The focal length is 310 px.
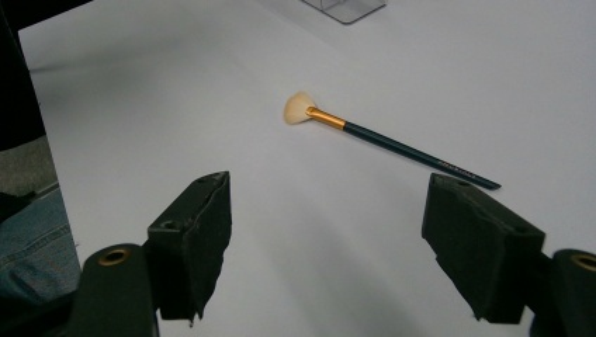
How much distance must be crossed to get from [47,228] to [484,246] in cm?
40.5

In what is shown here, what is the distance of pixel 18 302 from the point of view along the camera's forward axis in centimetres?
28.8

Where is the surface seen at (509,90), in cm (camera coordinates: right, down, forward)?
(16.0, -5.9, 23.0)

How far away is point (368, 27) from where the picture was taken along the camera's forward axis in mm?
307

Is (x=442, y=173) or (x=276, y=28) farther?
(x=276, y=28)

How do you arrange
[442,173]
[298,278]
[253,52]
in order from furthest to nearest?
[253,52] > [442,173] > [298,278]

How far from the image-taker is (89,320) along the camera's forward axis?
1.94 inches

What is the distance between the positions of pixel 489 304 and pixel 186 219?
7.3 centimetres

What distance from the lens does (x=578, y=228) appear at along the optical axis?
16.5 cm

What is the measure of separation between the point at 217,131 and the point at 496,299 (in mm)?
226

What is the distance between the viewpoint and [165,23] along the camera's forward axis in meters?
0.384

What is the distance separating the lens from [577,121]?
204mm

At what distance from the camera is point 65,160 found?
10.41 inches

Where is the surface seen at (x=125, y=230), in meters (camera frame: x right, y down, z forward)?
(-0.120, 0.044, 0.212)

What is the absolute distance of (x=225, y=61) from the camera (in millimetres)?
313

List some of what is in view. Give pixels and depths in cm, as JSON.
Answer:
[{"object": "fan brush", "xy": [383, 139], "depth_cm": 21.7}]

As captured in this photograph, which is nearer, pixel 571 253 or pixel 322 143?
pixel 571 253

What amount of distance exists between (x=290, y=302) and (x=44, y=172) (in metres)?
1.384
